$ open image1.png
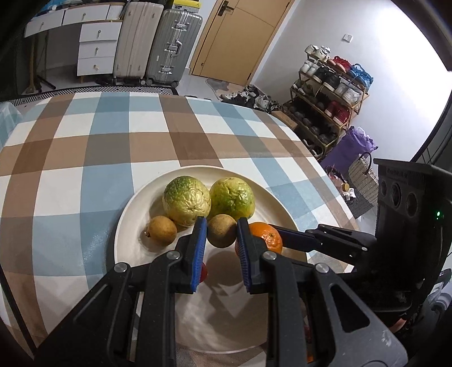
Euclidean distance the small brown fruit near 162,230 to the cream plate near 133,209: 4 cm
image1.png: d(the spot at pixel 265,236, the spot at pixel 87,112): 37 cm
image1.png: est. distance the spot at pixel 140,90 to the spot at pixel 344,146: 196 cm
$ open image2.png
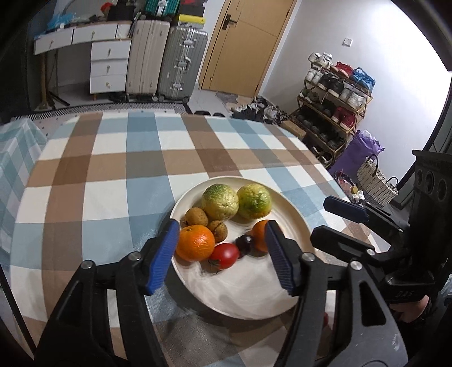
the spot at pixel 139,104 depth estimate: 147 cm
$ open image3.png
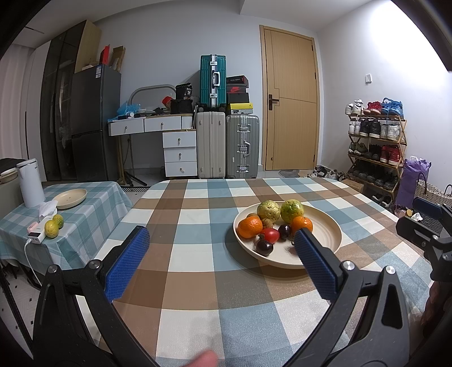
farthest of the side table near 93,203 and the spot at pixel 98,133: the spot at pixel 98,133
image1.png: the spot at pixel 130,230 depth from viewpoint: 15 cm
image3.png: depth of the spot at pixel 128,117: 183 cm
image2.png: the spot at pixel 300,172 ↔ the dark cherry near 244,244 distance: 31 cm
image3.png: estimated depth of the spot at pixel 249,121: 191 cm
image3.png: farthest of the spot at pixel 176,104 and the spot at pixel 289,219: the spot at pixel 176,104
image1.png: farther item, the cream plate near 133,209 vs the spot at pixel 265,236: the cream plate near 133,209
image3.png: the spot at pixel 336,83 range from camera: 219 cm
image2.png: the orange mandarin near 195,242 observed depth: 18 cm
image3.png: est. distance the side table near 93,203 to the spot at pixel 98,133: 161 cm
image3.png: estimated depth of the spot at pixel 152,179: 222 cm
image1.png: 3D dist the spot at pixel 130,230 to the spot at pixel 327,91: 203 cm
